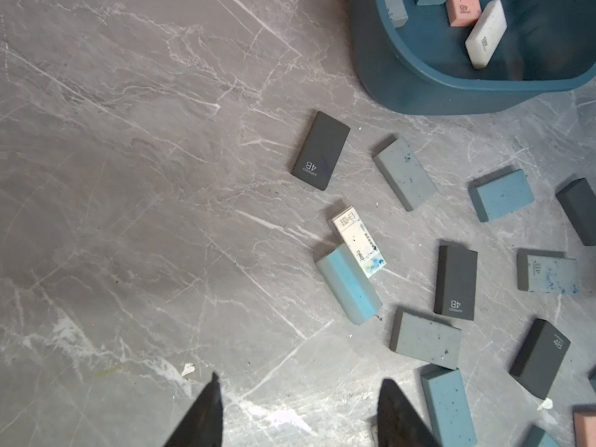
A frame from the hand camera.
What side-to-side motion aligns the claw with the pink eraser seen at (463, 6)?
Right 12.5 cm.
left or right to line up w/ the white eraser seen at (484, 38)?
Right.
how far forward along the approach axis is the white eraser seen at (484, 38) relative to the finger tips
Roughly 21.9 cm.
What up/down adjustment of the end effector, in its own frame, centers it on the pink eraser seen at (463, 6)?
Up 9.9 cm.
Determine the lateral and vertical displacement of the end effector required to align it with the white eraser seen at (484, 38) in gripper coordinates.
Right 13.6 cm, then up 7.8 cm.
